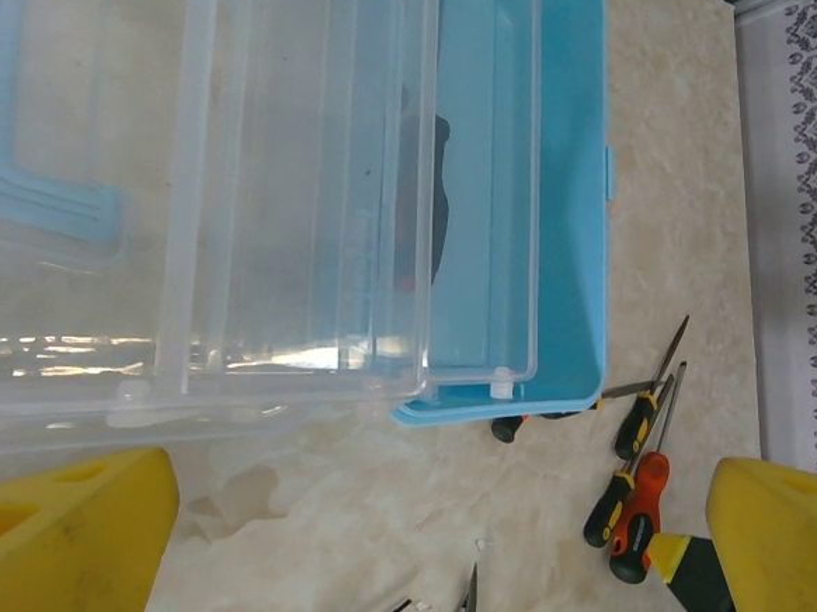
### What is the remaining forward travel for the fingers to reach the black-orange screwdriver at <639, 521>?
around 221 millimetres

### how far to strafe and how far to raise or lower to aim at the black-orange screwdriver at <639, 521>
right 148 millimetres; down 270 millimetres

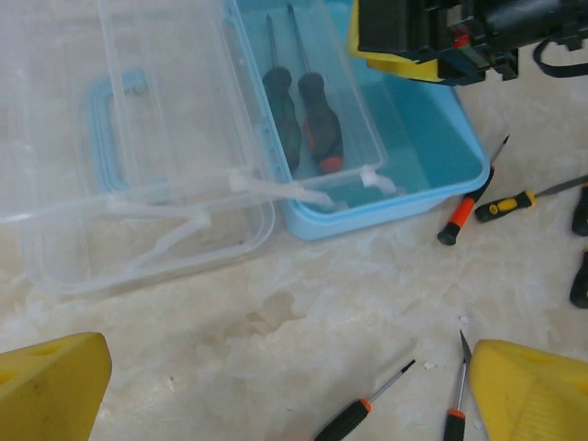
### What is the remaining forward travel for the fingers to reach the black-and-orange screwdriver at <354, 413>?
around 100 millimetres

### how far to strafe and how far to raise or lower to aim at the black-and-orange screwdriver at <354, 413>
right 45 millimetres; down 161 millimetres

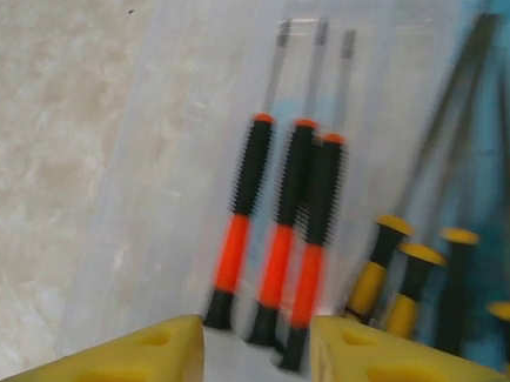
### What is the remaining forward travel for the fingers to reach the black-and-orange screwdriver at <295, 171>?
around 104 millimetres

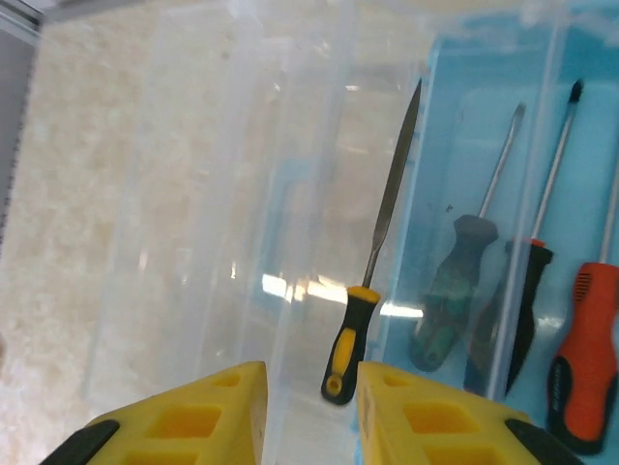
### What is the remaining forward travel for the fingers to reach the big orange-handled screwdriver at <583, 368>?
around 77 millimetres

